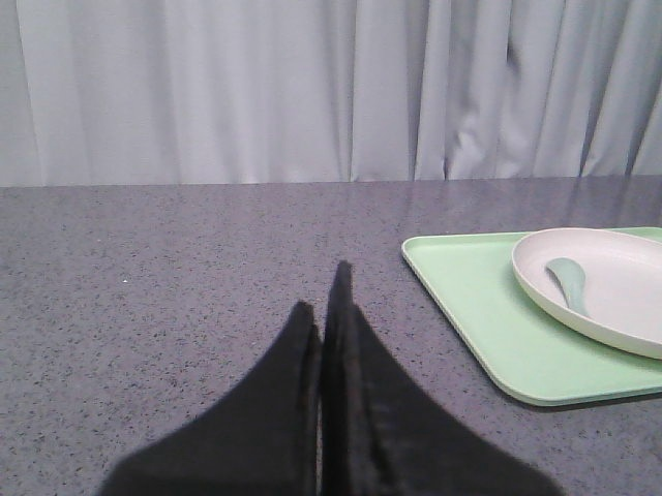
From the look of it, the spot at column 208, row 312 is 46 cm from the camera.
From the spot at column 96, row 328 to the spot at column 501, row 402 it is 33 cm.
Looking through the camera, the spot at column 501, row 402 is about 37 cm away.
Along the camera's viewing axis, the spot at column 96, row 328 is 43 cm out.
Between the spot at column 132, row 345 and the spot at column 52, row 106, the one that lies farther from the camera is the spot at column 52, row 106.
In this image, the depth of the spot at column 423, row 275 is roughly 52 cm.
